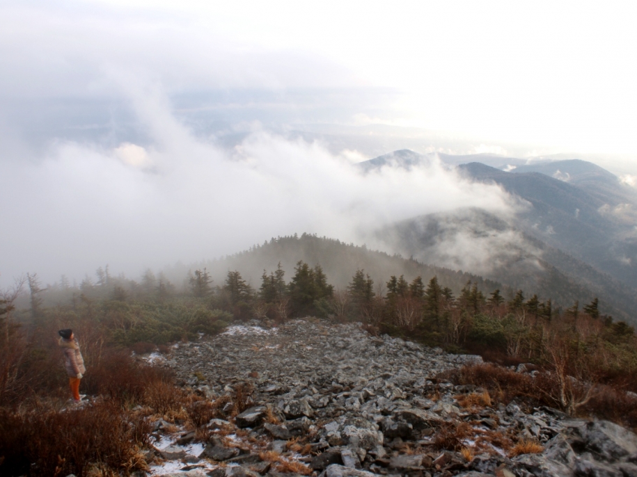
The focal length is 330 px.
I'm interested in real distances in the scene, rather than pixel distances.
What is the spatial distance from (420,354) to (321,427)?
14565 millimetres

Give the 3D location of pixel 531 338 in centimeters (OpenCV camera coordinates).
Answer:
(1395, 667, 2182)

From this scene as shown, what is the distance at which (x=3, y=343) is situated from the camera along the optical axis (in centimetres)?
1249

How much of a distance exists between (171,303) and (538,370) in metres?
33.6

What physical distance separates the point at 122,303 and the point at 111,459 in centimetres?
2866

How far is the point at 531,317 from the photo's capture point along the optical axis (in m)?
33.7

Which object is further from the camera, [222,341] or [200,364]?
[222,341]

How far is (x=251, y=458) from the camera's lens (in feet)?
26.9

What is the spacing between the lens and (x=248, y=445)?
9.06 meters

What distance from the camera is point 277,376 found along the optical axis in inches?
668

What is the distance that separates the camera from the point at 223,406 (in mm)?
12280

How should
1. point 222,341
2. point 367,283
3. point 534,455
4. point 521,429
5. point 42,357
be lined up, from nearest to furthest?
point 534,455, point 521,429, point 42,357, point 222,341, point 367,283

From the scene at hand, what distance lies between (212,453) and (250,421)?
2428mm

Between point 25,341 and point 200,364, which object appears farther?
point 200,364

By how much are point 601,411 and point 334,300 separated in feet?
97.2

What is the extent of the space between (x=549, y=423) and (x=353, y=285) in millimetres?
33688

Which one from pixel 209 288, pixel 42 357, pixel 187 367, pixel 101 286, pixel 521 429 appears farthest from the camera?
pixel 101 286

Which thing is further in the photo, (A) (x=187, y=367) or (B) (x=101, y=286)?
(B) (x=101, y=286)

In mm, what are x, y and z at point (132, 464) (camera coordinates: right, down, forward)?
(-3857, 4708, 6814)

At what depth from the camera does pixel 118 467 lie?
6679 mm

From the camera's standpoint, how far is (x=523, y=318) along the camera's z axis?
1197 inches

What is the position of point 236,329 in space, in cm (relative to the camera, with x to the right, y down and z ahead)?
(-747, 842, 2998)

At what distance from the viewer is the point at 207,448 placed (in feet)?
28.0
